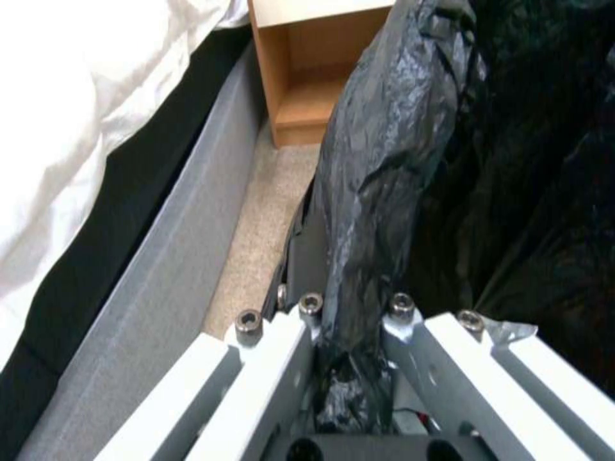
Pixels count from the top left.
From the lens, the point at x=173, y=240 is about 57.1 cm away.
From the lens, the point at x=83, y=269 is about 42.7 cm away.
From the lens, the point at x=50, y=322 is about 38.2 cm away.
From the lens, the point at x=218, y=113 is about 78.5 cm away.
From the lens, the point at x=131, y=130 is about 45.2 cm away.
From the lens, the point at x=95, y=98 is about 36.0 cm away.
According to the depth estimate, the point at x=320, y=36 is 110.4 cm from the camera.
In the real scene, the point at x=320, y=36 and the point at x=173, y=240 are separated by 80.3 cm, point to point.
